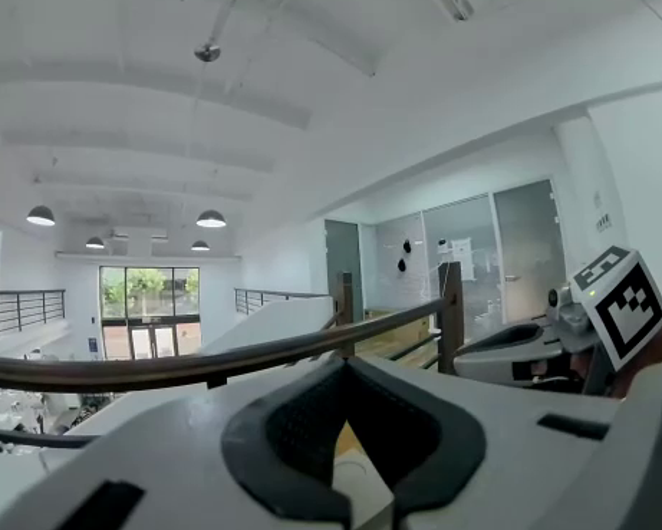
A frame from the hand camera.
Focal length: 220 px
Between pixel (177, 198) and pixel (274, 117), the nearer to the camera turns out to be pixel (274, 117).
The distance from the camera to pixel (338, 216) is 4.45 meters.
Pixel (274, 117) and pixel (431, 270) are 3.85 meters apart.
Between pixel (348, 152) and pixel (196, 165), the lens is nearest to pixel (348, 152).
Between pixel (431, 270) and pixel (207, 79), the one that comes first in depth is pixel (207, 79).
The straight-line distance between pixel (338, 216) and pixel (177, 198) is 4.64 meters.
